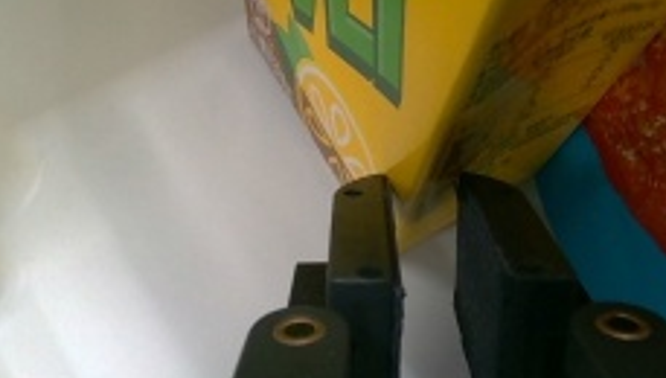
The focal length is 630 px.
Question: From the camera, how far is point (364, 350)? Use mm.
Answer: about 72 mm

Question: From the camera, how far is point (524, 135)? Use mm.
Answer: about 88 mm

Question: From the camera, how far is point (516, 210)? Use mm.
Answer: about 83 mm

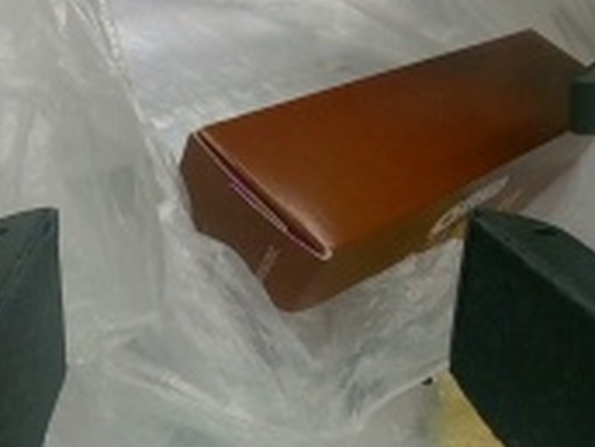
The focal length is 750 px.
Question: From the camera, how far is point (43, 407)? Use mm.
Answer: about 89 mm

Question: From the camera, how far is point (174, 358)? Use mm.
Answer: about 147 mm

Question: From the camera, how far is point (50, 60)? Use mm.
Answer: about 136 mm

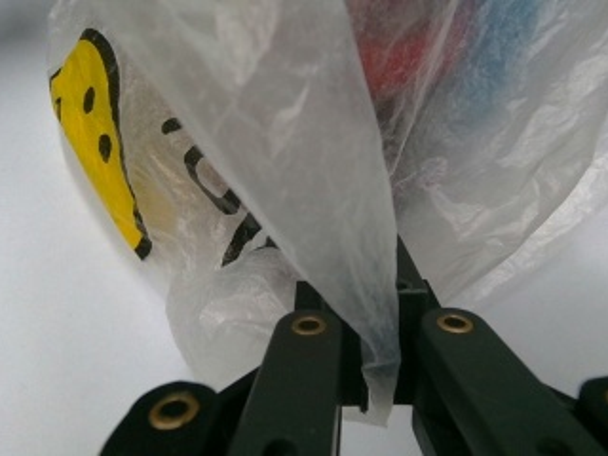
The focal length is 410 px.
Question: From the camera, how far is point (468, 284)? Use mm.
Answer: about 159 mm

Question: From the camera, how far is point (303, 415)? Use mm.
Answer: about 51 mm

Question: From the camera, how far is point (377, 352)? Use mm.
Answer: about 77 mm

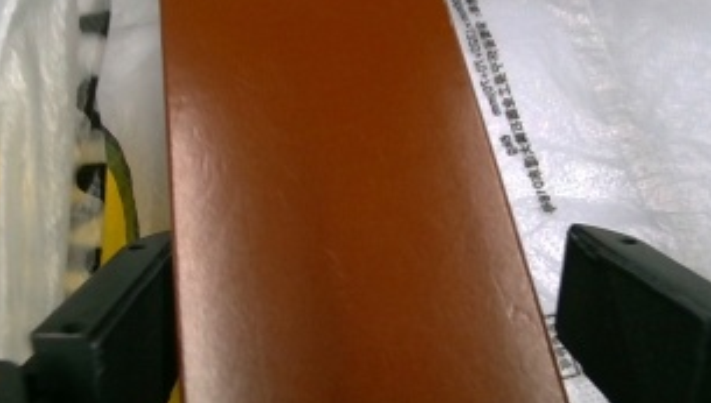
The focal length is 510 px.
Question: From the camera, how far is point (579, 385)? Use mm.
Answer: about 114 mm

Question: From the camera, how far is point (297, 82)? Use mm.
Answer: about 78 mm

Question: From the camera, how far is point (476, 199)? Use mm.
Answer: about 70 mm

